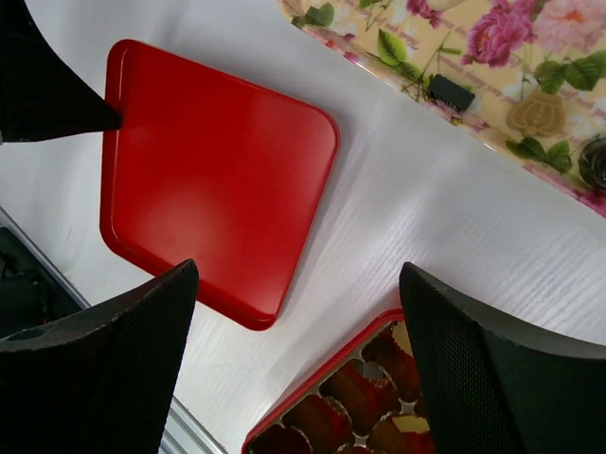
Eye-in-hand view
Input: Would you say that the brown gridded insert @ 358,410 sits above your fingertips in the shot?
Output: no
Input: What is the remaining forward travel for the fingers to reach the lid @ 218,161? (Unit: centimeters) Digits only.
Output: 14.0
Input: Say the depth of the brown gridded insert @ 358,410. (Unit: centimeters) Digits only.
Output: 24.0
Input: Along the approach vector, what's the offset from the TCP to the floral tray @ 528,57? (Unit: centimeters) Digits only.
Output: 11.9
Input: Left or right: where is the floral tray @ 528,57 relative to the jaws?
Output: right
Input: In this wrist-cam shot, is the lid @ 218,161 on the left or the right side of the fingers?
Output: left
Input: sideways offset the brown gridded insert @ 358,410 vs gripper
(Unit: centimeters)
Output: right 3.8
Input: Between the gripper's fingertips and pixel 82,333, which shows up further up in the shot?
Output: the gripper's fingertips
